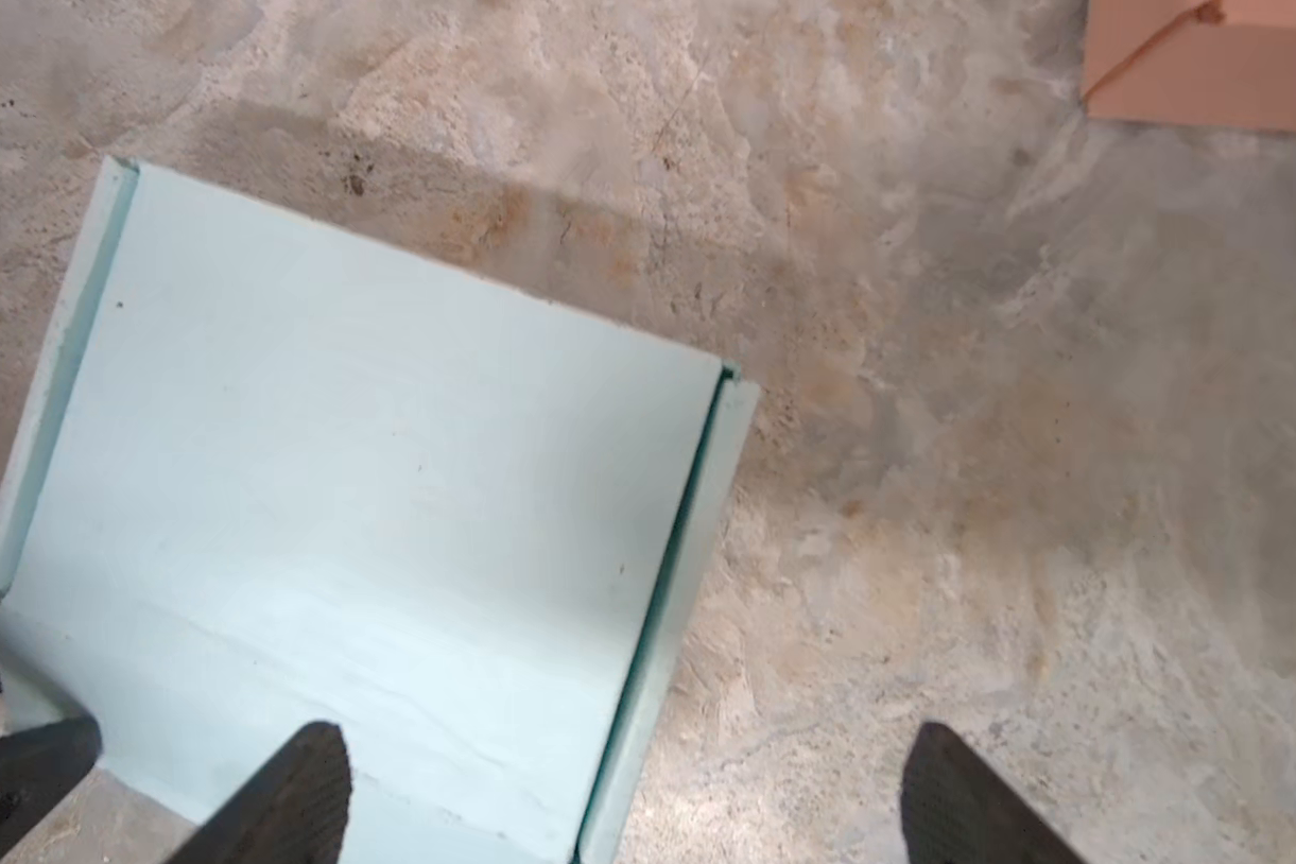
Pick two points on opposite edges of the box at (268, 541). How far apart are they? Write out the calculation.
Physical span ~ 15.8 cm
Edge pixels: (12, 454), (670, 678)
Span in pixels = sqrt((670 - 12)**2 + (678 - 454)**2) = 695 px
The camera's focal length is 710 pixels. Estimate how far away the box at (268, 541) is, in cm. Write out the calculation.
Depth = focal length * physical span / span in pixels = 710 * 15.8 / 695 = 16.1 cm
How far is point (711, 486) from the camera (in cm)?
14.7
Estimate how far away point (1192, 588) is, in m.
0.173
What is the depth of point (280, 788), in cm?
8.0
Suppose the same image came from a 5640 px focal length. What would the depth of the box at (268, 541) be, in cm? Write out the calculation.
Depth = focal length * physical span / span in pixels = 5640 * 15.8 / 695 = 128.2 cm
